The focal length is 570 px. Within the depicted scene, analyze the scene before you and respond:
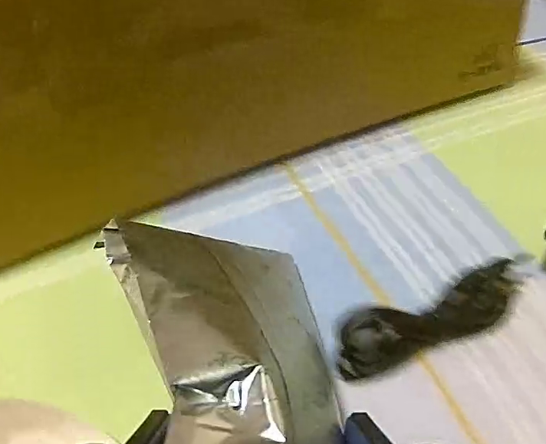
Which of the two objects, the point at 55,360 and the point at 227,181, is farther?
the point at 227,181

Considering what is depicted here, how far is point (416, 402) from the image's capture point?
0.202 meters

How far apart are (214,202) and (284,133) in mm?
48

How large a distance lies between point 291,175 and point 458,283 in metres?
0.101

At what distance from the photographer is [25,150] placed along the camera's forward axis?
8.56 inches

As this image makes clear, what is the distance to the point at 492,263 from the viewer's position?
0.246m

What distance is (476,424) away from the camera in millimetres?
193

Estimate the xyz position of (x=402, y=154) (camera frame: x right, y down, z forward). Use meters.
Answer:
(0.069, -0.037, 0.299)

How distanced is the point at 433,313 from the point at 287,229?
0.078 m

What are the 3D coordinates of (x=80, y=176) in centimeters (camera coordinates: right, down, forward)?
(-8.3, -2.1, 23.8)

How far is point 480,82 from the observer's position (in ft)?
1.020

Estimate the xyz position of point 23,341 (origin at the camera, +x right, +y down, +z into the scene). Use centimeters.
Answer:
(-11.0, 5.0, 23.1)

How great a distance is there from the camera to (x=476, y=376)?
207 mm

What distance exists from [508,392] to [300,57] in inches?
6.46

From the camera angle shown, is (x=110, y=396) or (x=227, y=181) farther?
(x=227, y=181)

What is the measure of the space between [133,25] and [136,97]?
0.106ft

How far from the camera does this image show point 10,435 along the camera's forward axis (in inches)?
7.82

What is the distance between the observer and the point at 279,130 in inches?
10.68

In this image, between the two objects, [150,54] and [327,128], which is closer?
[150,54]

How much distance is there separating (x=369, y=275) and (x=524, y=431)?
0.094 meters

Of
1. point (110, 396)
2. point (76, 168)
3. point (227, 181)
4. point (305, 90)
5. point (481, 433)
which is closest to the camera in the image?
point (481, 433)

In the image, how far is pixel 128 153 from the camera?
9.53 inches

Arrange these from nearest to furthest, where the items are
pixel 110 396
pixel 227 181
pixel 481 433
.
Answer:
1. pixel 481 433
2. pixel 110 396
3. pixel 227 181
